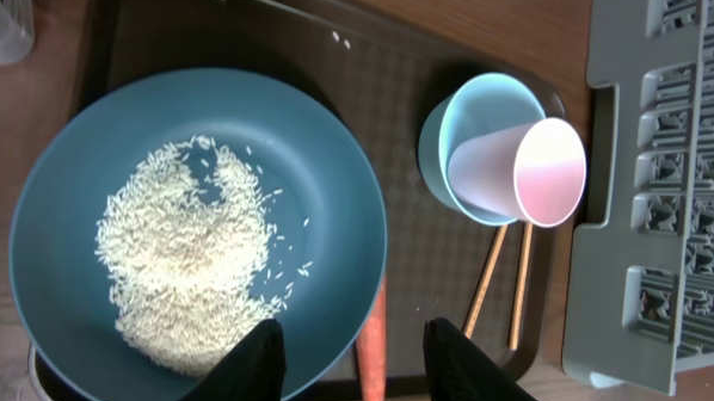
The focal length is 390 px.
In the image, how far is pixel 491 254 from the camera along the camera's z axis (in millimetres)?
364

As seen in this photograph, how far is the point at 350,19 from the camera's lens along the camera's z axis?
29.6 cm

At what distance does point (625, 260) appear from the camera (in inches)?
14.75

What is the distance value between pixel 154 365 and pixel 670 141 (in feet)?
1.490

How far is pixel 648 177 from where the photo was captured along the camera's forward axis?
36.8cm

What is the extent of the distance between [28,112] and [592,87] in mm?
494

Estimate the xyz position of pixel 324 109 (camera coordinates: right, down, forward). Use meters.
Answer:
(-0.020, -0.056, 0.238)

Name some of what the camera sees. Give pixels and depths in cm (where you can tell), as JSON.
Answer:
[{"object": "orange carrot", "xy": [373, 349], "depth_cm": 28.0}, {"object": "light-blue bowl", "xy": [478, 134]}, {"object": "round blue plate", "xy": [198, 129], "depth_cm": 24.5}, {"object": "tilted cup", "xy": [531, 170], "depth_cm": 30.4}]

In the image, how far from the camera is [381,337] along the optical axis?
28.3cm

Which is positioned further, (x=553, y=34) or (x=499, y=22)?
(x=553, y=34)

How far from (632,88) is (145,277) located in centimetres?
45.6

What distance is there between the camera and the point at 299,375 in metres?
0.243

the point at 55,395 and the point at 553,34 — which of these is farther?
the point at 553,34

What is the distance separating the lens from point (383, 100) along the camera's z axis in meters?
0.312

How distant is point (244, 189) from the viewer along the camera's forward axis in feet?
0.860

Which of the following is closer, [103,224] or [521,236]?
[103,224]

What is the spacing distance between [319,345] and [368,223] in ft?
0.286

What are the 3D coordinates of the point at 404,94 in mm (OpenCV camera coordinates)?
(39, -87, 320)
